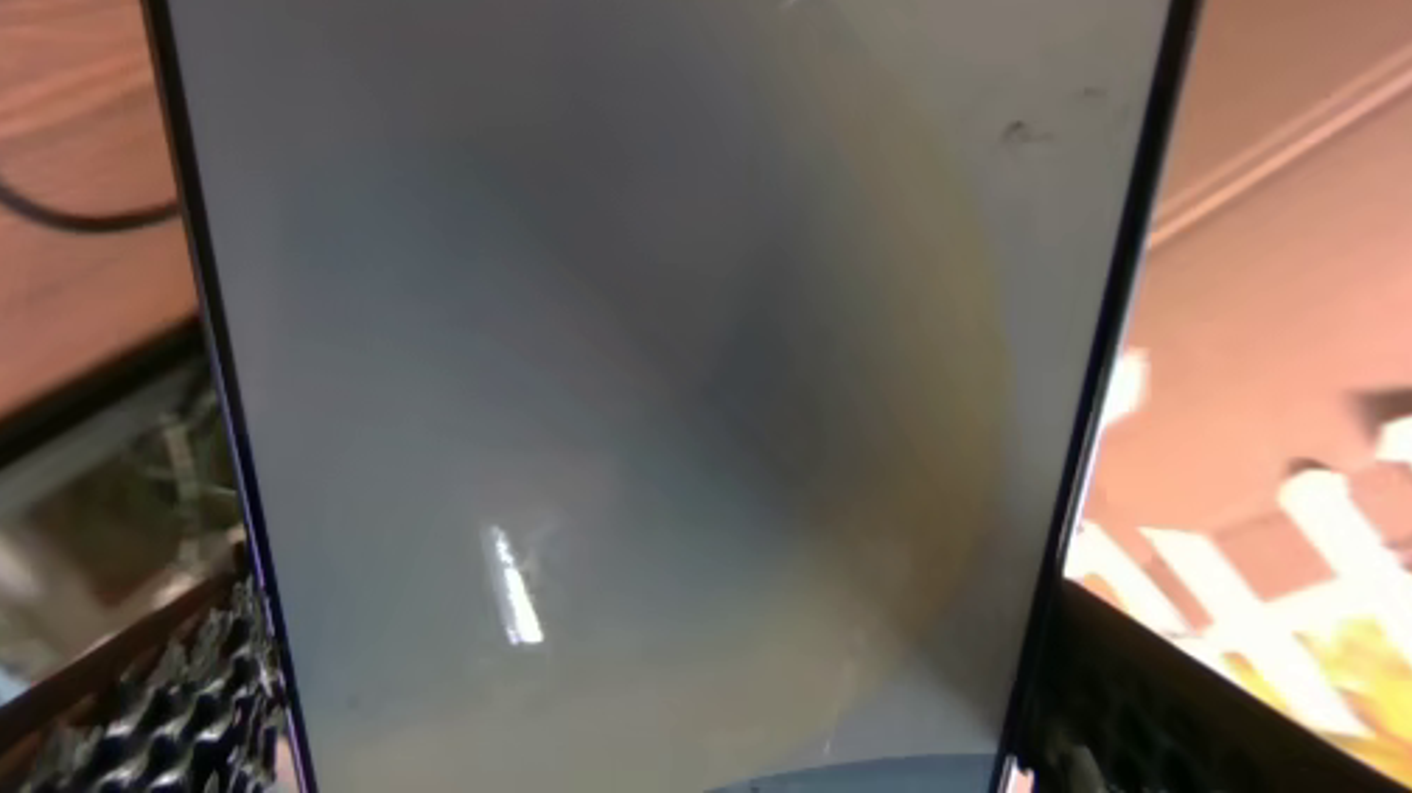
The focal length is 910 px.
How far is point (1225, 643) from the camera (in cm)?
100.7
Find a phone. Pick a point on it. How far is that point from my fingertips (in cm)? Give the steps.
Where the fingertips would meet: pixel (651, 612), depth ≈ 9.5 cm
Phone: pixel (673, 68), depth ≈ 6.6 cm
Forward = object depth - fingertip depth = 6.6 - 9.5 = -2.9 cm
Right of the fingertips ≈ 0.2 cm
Down from the fingertips ≈ -5.0 cm
Straight-line distance = sqrt(forward^2 + right^2 + down^2) = sqrt((-2.9)^2 + 0.2^2 + (-5.0)^2) = 5.8 cm
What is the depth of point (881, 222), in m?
0.070
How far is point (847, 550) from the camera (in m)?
0.082
